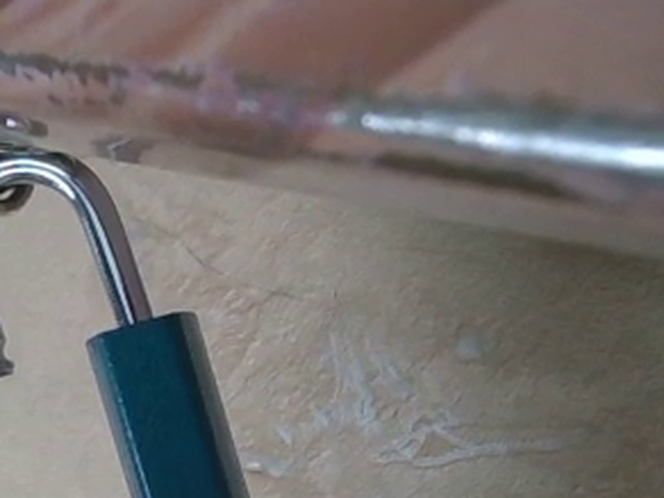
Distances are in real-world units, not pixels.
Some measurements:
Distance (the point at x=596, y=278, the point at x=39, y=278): 5in
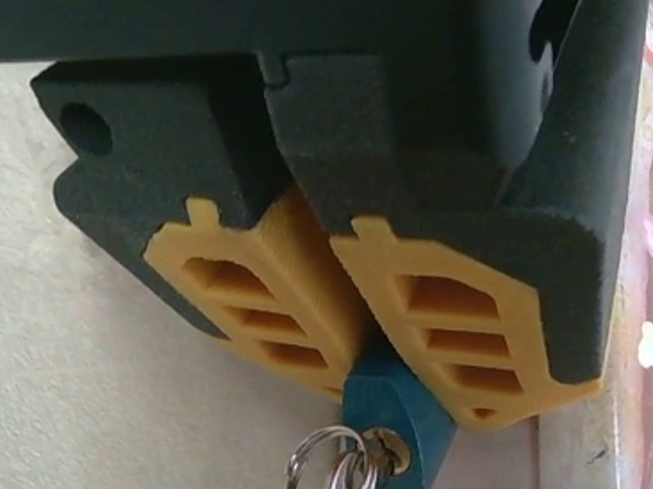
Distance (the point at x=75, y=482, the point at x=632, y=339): 4in
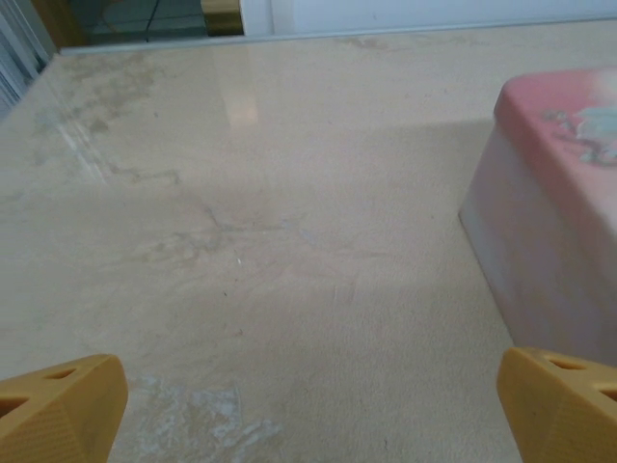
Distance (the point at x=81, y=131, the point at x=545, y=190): 13in
